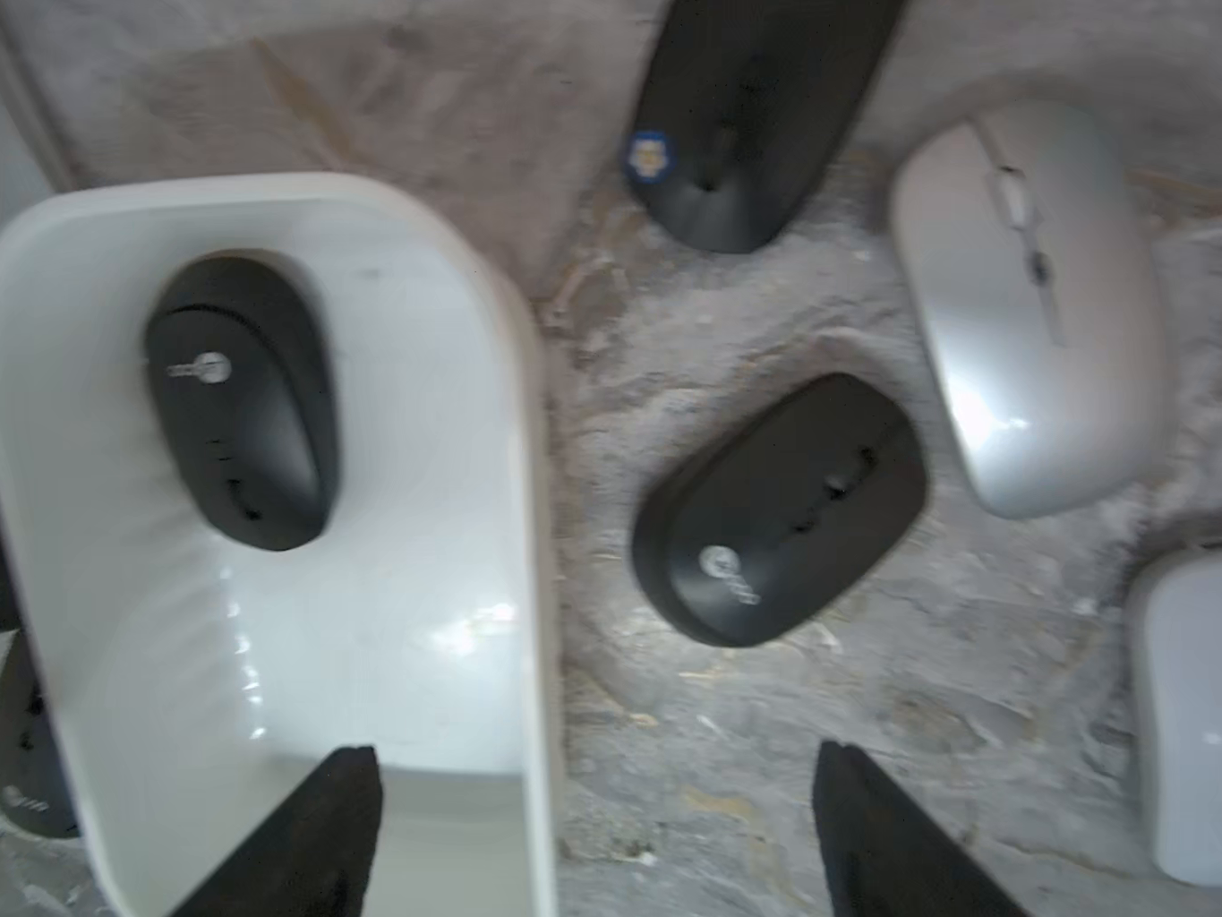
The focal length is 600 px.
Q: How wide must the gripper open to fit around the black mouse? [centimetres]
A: 6.1 cm
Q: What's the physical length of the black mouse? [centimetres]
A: 9.6 cm
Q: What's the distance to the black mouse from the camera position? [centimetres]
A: 19.7 cm
